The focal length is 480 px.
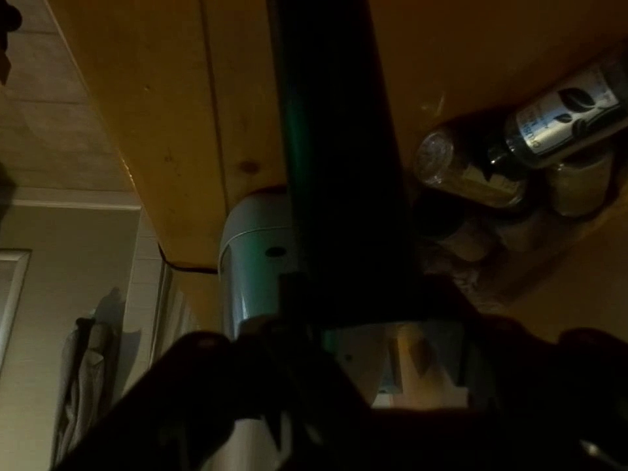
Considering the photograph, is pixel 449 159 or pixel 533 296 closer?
pixel 449 159

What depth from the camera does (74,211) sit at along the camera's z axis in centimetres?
236.9

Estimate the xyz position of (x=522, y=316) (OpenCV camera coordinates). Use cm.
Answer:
(21.4, 8.3, 51.1)

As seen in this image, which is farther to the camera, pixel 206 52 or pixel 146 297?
pixel 146 297

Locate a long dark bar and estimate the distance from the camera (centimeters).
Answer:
(341, 150), 16.2 centimeters

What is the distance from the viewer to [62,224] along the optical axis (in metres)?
2.333

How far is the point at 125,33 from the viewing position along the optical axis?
0.263m

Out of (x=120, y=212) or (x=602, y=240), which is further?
(x=120, y=212)

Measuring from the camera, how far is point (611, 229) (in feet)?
1.319

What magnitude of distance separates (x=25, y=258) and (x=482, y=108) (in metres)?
2.449

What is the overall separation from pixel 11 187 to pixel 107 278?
2.500ft

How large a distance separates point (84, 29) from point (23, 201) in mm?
2524

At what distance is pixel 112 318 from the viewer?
211.3cm

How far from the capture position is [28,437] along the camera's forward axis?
6.160 ft

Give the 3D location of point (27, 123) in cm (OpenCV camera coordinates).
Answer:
(-116.8, -45.9, 188.6)

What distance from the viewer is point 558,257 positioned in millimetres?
461

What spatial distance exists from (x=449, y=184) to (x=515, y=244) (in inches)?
5.28

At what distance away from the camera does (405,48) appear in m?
0.284
